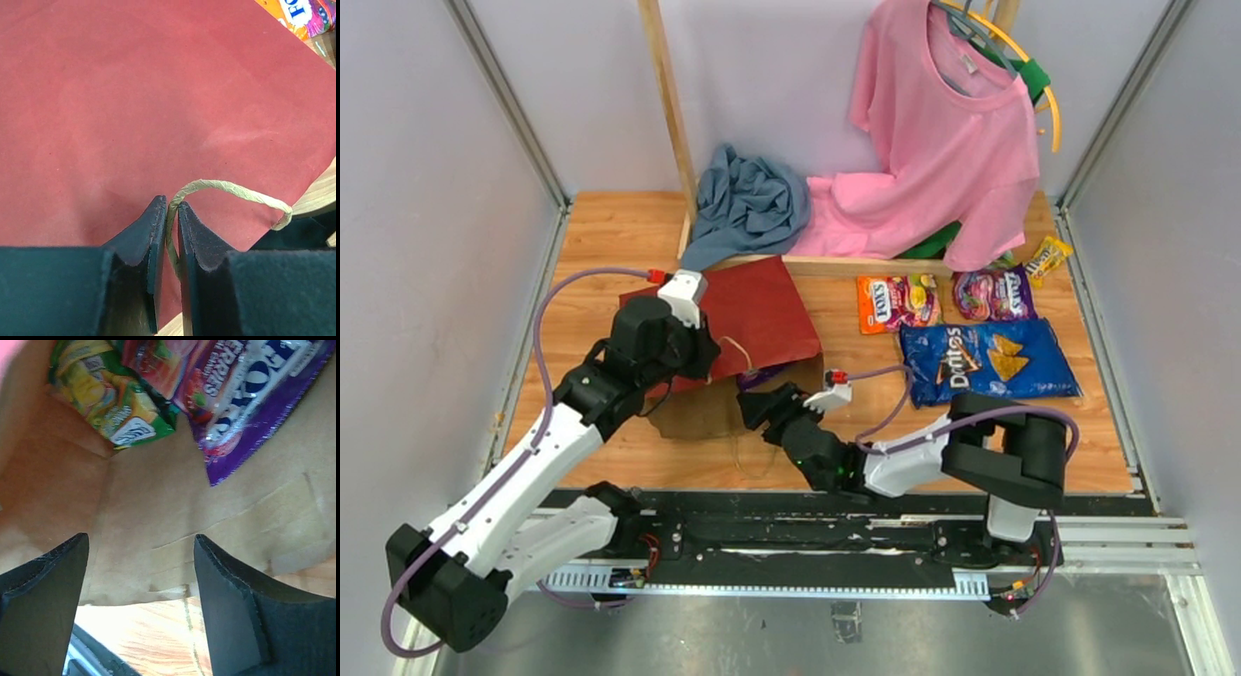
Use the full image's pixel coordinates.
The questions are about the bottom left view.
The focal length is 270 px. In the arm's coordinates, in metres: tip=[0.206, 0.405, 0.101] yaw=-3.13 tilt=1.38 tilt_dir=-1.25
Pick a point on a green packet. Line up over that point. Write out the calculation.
Green packet: pixel (105, 392)
Where the gripper would land: (239, 555)
Offset right in the image ~ -0.105 m
Offset up in the image ~ 0.189 m
Image right, in the arm's axes = (cos(yaw), sin(yaw)) = (cos(-3.13), sin(-3.13)) = (-1.000, -0.012)
Image up, in the arm's axes = (-sin(yaw), cos(yaw)) = (0.012, -1.000)
Move = offset right * image right + offset up * image up = -0.105 * (-1.000, -0.012) + 0.189 * (0.012, -1.000) = (0.107, -0.188) m
New position = tip + move = (0.206, 0.405) + (0.107, -0.188) = (0.313, 0.217) m
Distance to move = sqrt(0.107**2 + (-0.188)**2) = 0.216 m
Lined up already (within 0.02 m)? 0.216 >= 0.02, so no
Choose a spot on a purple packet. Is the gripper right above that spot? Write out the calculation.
Purple packet: pixel (245, 410)
Where the gripper would land: (239, 555)
Offset right in the image ~ 0.026 m
Offset up in the image ~ 0.102 m
Image right, in the arm's axes = (cos(yaw), sin(yaw)) = (cos(-3.13), sin(-3.13)) = (-1.000, -0.012)
Image up, in the arm's axes = (-sin(yaw), cos(yaw)) = (0.012, -1.000)
Move = offset right * image right + offset up * image up = 0.026 * (-1.000, -0.012) + 0.102 * (0.012, -1.000) = (-0.025, -0.102) m
New position = tip + move = (0.206, 0.405) + (-0.025, -0.102) = (0.181, 0.303) m
Distance to move = sqrt((-0.025)**2 + (-0.102)**2) = 0.105 m
Lined up (within 0.02 m)? 0.105 >= 0.02, so no
